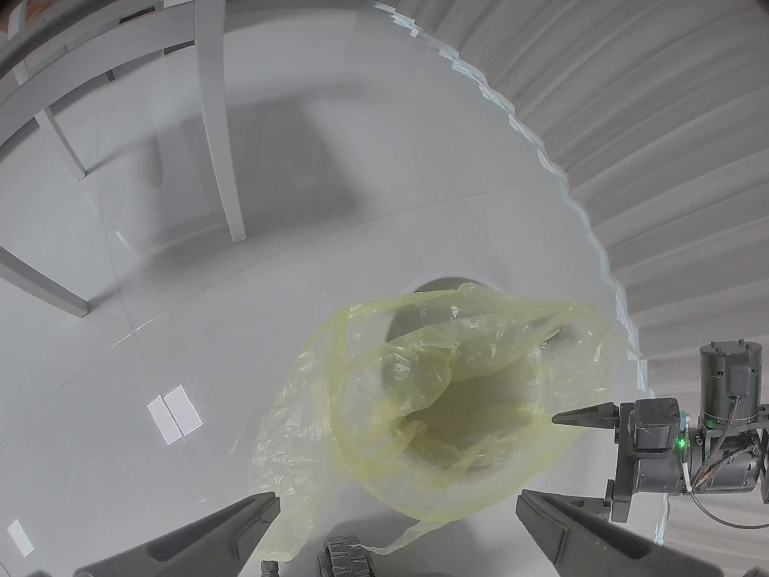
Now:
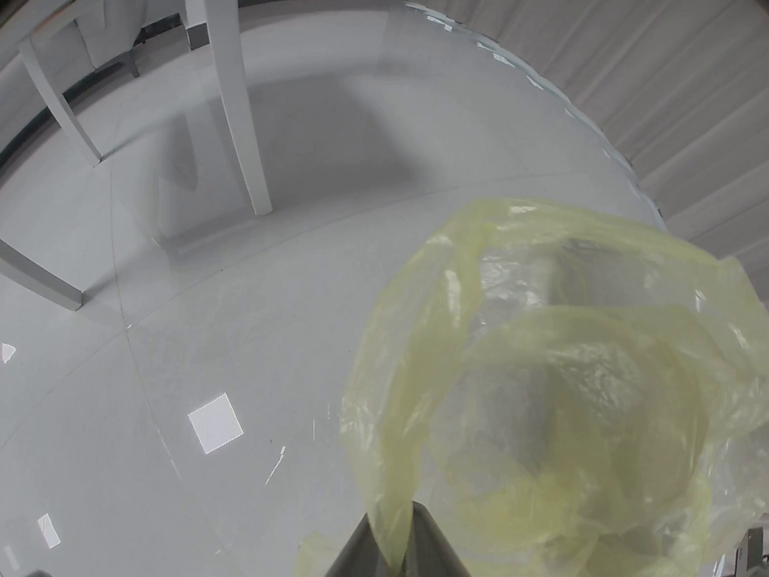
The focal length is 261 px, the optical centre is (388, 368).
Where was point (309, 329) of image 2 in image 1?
[277, 330]
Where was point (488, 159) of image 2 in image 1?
[423, 184]
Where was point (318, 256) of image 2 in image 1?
[282, 275]
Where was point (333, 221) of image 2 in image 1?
[293, 246]
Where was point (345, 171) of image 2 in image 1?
[302, 201]
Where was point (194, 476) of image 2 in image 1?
[195, 440]
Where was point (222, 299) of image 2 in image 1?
[212, 309]
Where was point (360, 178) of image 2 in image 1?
[314, 208]
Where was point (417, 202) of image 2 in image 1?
[358, 229]
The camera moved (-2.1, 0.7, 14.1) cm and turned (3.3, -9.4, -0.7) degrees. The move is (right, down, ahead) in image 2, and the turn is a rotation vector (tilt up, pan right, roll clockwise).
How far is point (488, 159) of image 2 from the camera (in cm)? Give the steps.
Same point in image 1: (423, 184)
Lens distortion: too large to triangulate
Depth ≈ 42.9 cm
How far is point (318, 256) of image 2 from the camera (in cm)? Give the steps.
Same point in image 1: (282, 275)
Lens distortion: too large to triangulate
Depth ≈ 32.2 cm
